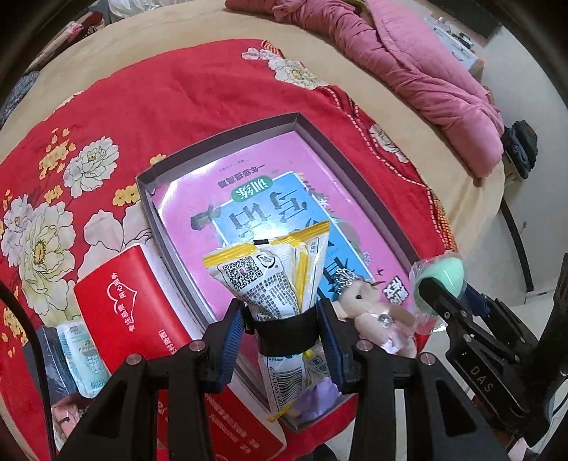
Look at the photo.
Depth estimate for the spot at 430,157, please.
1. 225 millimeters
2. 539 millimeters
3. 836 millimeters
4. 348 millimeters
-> 4. 348 millimeters
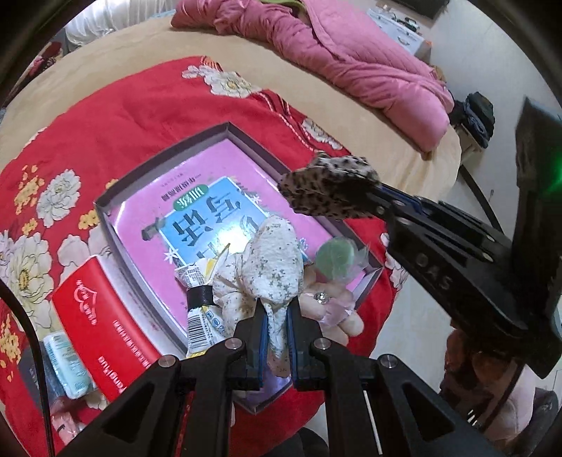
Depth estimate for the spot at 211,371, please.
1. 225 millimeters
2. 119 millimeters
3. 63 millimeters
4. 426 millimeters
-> 3. 63 millimeters
